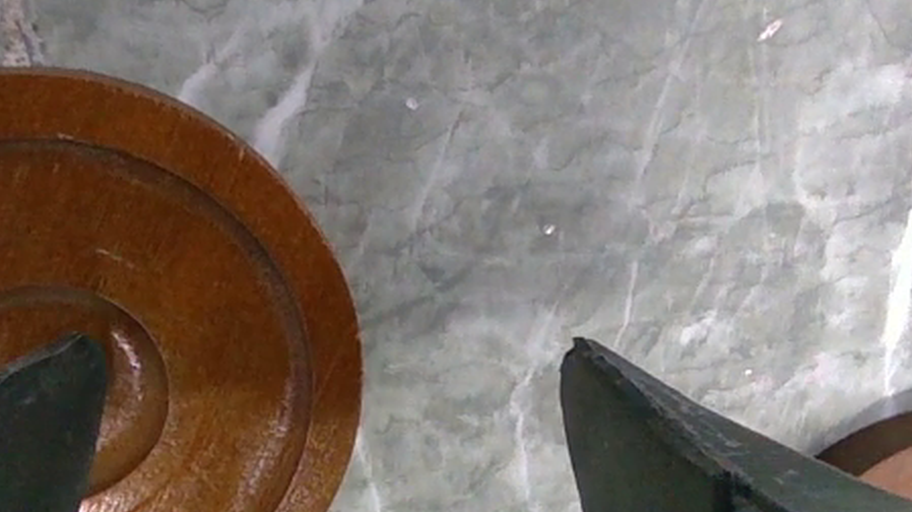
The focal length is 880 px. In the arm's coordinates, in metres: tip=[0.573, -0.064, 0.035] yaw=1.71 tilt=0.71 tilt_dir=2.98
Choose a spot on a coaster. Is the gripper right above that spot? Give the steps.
Coaster: pixel (9, 210)
Where the gripper would land: (317, 334)
Offset right in the picture ≈ -0.050 m
Offset up in the picture ≈ 0.025 m
Picture right, in the arm's axes = (cos(yaw), sin(yaw)) = (cos(1.71), sin(1.71)) = (-0.139, 0.990)
Picture up, in the arm's axes = (-sin(yaw), cos(yaw)) = (-0.990, -0.139)
Move = offset right × picture right + offset up × picture up = -0.050 × (-0.139, 0.990) + 0.025 × (-0.990, -0.139) = (-0.018, -0.053) m
Goal = tip + move = (0.573, -0.064) + (-0.018, -0.053) = (0.555, -0.117) m
Length of the move = √((-0.018)² + (-0.053)²) = 0.056 m
Lined up (within 0.02 m)? 0.056 ≥ 0.02, so no
